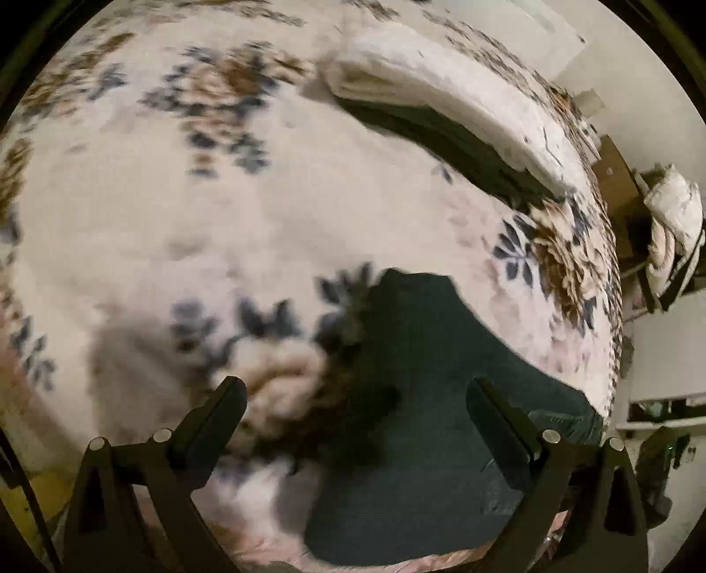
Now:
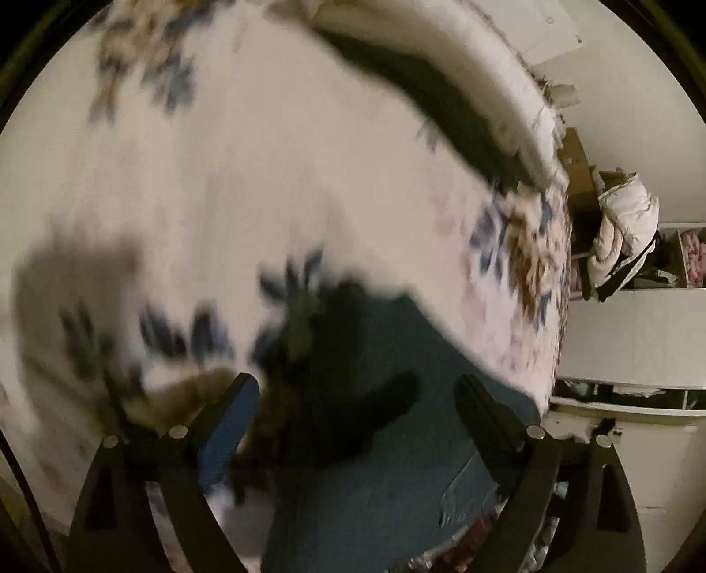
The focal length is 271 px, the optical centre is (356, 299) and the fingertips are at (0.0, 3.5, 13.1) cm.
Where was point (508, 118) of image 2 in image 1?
[508, 142]
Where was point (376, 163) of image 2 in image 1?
[401, 197]
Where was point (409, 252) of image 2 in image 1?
[436, 261]
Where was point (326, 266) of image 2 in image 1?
[370, 274]
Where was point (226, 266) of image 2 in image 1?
[298, 276]
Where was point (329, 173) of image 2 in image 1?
[367, 208]
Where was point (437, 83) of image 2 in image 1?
[445, 125]
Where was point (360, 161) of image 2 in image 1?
[389, 196]
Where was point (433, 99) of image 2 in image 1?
[447, 140]
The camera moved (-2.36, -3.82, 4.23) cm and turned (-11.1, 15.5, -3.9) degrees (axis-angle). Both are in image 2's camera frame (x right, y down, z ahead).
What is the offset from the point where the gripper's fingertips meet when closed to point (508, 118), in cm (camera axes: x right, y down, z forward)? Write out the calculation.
Same point in image 1: (508, 142)
Lens distortion: noticeable, but triangulation still works here
With the camera's turn undone = (508, 142) rotated by (11.1, -15.5, 3.9) degrees = (447, 96)
Disparity in x = 447 - 508 = -61 px
Pixels from centre = 447 - 356 = 91 px
Depth = (focal length * move right - pixels from centre * move ahead) / disparity = (271 * (-2.36) - 91 * 4.23) / (-61) = (-639.56 - 384.93) / (-61) = -1024.49 / (-61) = 16.8 cm
Right of the camera ~ 13.2 cm
Down from the camera ~ -15.7 cm
From the fingertips = (right, down, depth) - fingertips = (13.2, -15.7, 16.8) - (0.0, 3.5, 13.1) = (13.2, -19.2, 3.7) cm
Is that point where the fingertips would close? no
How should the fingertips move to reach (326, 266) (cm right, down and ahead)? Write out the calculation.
Same point in image 1: (370, 274)
Lens distortion: small
With the camera's turn undone = (370, 274) rotated by (11.1, -15.5, 3.9) degrees = (298, 216)
Disparity in y = 216 - 266 = -50 px
Pixels from centre = 216 - 299 = -83 px
Depth = (focal length * move down - pixels from centre * move ahead) / disparity = (271 * (-3.82) - (-83) * 4.23) / (-50) = (-1035.22 - (-351.09)) / (-50) = -684.13 / (-50) = 13.7 cm
Right of the camera = (x - centre x) * depth / focal length = (326 - 356) * 13.7 / 271 = -1.5 cm
Down from the camera = (y - centre y) * depth / focal length = (266 - 299) * 13.7 / 271 = -1.7 cm
From the fingertips = (right, down, depth) - fingertips = (-1.5, -1.7, 13.7) - (0.0, 3.5, 13.1) = (-1.5, -5.2, 0.6) cm
Is that point where the fingertips would close? no
